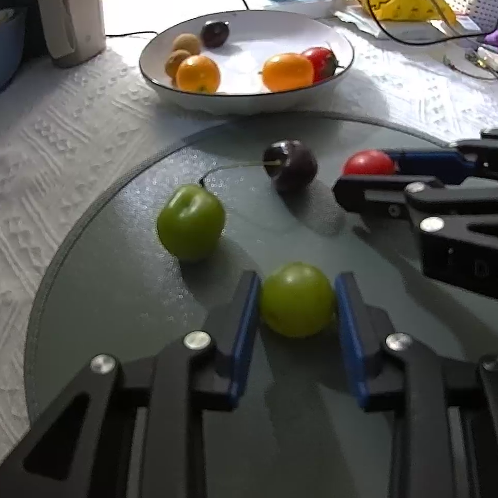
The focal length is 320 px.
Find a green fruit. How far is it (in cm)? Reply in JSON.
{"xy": [192, 217], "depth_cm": 12.4}
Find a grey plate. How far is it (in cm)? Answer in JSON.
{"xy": [298, 466], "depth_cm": 8.9}
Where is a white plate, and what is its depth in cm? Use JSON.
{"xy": [261, 35], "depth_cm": 29.0}
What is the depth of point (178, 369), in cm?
6.5
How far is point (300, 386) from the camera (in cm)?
11.0
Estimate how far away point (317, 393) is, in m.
0.11
